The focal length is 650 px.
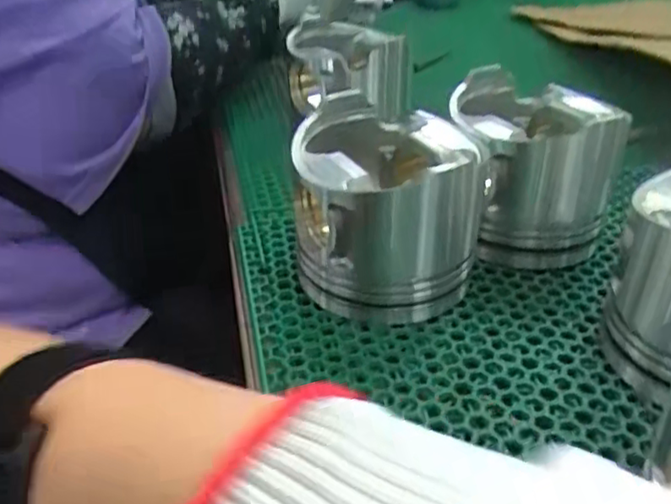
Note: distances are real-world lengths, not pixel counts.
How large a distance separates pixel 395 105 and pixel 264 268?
237 mm

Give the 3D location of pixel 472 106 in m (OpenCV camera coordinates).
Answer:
(0.097, -0.102, 0.459)

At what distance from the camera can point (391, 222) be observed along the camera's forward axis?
1.149 feet

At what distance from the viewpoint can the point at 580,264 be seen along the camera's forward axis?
1.401 feet

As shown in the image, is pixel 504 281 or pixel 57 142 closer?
pixel 504 281

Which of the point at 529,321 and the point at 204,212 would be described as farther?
the point at 204,212

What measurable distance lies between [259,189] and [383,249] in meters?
0.215

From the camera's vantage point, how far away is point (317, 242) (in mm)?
383

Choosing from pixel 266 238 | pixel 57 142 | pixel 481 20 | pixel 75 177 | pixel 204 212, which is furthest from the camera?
pixel 481 20

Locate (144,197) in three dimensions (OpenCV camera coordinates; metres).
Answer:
(-0.214, -0.061, 0.733)

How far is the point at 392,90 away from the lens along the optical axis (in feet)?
1.897

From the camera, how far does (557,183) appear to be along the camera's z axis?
1.332ft

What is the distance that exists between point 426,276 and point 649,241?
0.383ft

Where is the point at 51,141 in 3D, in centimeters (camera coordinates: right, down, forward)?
(-30.5, -11.9, 70.0)

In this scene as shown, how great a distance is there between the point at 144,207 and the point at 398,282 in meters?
0.462

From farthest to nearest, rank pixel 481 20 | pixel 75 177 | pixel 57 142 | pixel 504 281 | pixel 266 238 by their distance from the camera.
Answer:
pixel 481 20, pixel 57 142, pixel 75 177, pixel 266 238, pixel 504 281

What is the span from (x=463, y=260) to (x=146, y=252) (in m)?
0.553

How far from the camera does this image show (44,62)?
541 mm

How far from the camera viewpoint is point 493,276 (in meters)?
0.417

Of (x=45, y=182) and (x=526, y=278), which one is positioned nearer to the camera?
(x=526, y=278)

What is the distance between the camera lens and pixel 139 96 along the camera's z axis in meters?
0.597

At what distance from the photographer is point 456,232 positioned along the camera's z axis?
36.4 centimetres

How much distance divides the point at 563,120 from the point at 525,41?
0.676 metres
